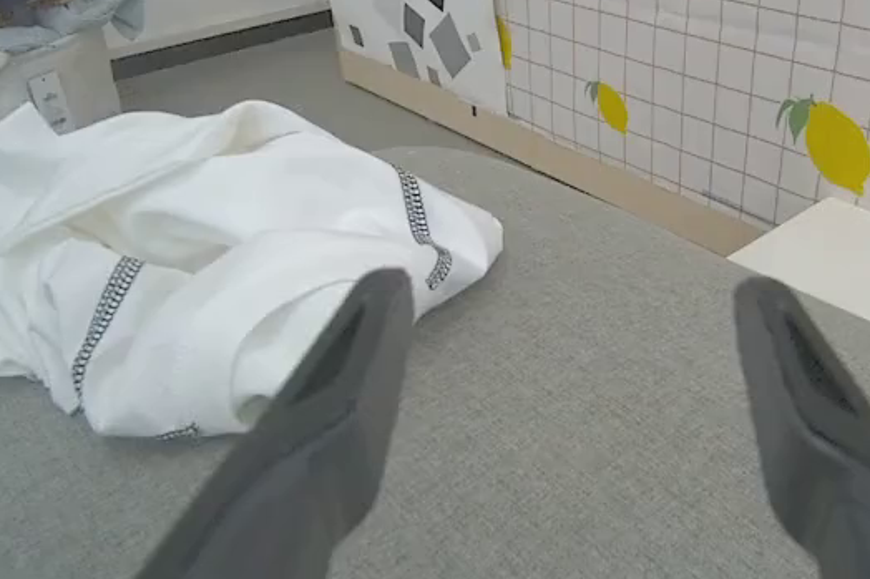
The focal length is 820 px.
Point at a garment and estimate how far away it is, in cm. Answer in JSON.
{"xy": [196, 239], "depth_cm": 32.8}
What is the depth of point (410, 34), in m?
1.420
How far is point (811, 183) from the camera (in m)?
0.921
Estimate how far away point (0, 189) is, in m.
0.379
